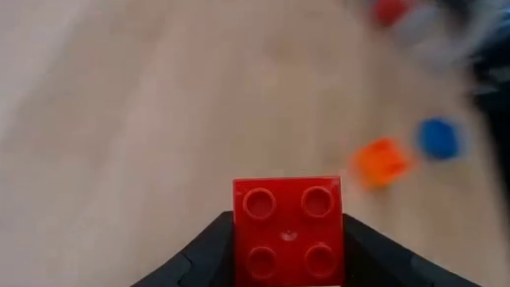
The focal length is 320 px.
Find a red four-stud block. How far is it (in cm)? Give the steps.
Location: (288, 233)
Opposite edges: (235, 233), (342, 231)
Span in the image = √((342 - 235)² + (233 - 231)²) = 107 px
Physical span ≈ 3.1 cm
Depth = focal length · physical span / span in the image = 320 · 3.1 / 107 = 9.3 cm
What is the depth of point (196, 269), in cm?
6.8
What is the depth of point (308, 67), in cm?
28.0
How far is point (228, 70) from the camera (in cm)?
23.4
